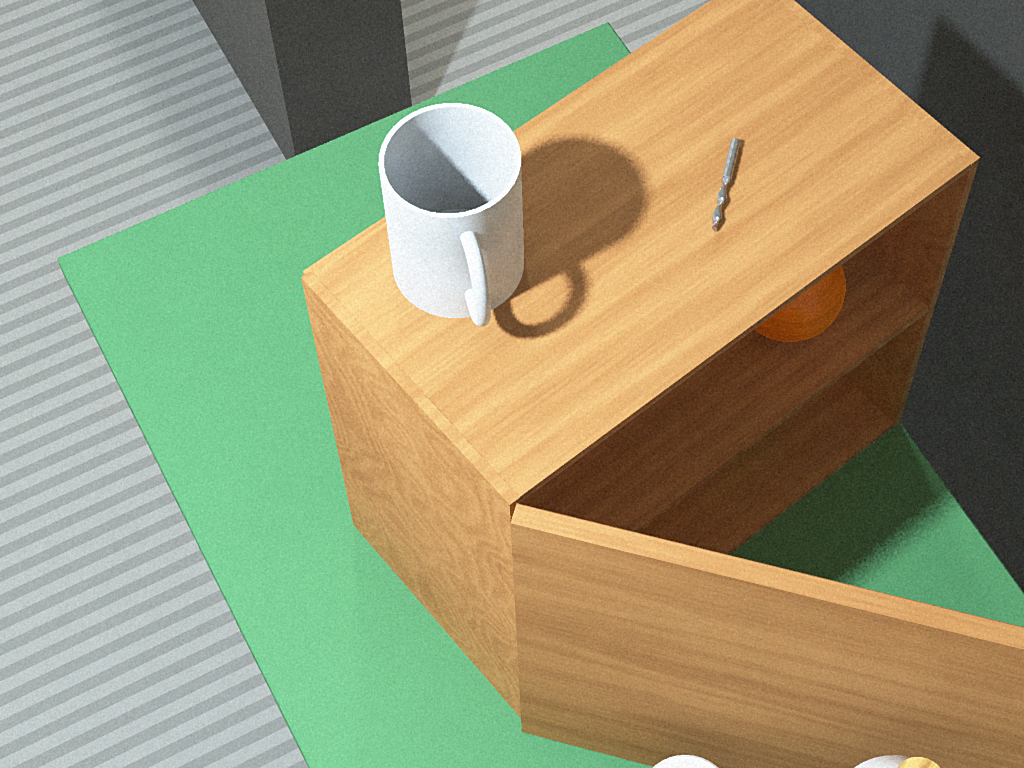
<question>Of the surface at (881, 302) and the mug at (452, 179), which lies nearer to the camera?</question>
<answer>The mug at (452, 179)</answer>
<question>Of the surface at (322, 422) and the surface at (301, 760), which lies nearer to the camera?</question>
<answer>The surface at (322, 422)</answer>
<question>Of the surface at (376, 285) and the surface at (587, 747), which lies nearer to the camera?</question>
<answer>The surface at (376, 285)</answer>
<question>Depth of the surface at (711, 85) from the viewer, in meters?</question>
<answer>About 1.35 metres</answer>
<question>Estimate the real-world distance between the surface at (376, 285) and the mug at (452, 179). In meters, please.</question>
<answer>About 0.08 metres</answer>
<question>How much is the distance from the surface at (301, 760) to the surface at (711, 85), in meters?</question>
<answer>About 1.18 metres</answer>
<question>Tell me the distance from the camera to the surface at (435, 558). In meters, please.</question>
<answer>About 1.42 metres</answer>
